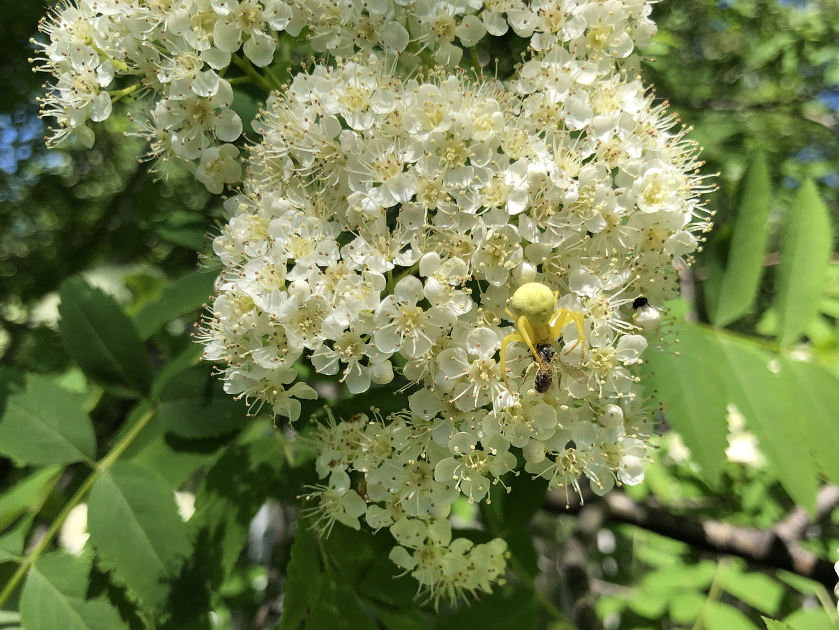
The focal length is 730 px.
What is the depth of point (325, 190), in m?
0.14
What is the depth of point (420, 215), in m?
0.14
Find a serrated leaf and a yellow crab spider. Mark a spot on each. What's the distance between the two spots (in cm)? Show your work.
Serrated leaf: pixel (745, 245), depth ≈ 18.0 cm
Yellow crab spider: pixel (539, 321), depth ≈ 12.6 cm
Offset in the image plane ≈ 6.2 cm
Depth offset = 18.0 - 12.6 = 5.4 cm
Distance = √(offset in the image plane² + depth offset²) = √(6.2² + 5.4²) = 8.2 cm
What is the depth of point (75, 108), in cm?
15.5
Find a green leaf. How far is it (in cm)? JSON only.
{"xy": [769, 417], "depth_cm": 16.1}
